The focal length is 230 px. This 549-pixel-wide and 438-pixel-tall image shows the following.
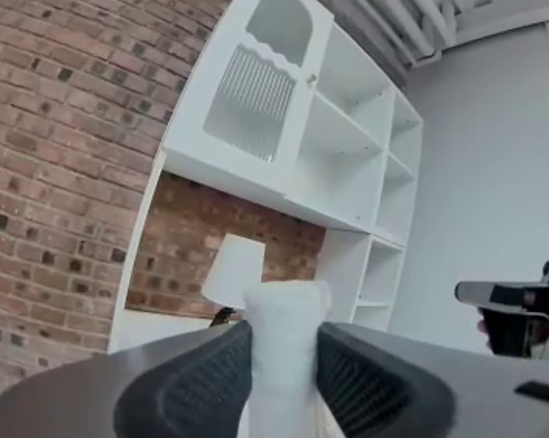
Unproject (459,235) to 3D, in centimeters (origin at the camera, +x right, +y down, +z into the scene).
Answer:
(99.1, 9.9, 105.9)

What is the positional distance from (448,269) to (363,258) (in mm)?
671

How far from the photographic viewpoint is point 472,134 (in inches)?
42.83

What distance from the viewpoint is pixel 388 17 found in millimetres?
1091

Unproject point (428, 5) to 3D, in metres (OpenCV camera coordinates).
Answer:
(0.825, -1.154, 0.834)

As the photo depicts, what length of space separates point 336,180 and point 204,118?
2.256 feet

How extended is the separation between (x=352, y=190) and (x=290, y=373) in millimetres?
881

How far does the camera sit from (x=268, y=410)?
10.7 centimetres

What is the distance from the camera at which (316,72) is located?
23.52 inches

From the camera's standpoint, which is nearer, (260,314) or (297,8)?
(260,314)

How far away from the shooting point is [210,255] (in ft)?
2.697

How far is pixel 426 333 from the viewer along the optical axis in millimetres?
1059

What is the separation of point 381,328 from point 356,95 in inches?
42.47

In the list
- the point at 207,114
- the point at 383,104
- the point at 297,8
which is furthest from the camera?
the point at 383,104

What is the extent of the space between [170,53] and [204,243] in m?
0.687

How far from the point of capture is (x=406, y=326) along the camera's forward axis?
3.804ft

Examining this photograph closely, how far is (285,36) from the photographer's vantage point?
1.774 feet

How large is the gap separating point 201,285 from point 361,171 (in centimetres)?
74.9

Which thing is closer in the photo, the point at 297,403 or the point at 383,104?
the point at 297,403

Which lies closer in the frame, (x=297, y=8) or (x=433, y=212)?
(x=297, y=8)

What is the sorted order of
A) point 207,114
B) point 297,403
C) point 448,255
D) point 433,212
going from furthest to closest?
point 433,212
point 448,255
point 207,114
point 297,403

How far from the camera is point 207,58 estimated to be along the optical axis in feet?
1.451

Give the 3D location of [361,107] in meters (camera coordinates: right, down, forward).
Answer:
(0.404, -0.518, 0.983)
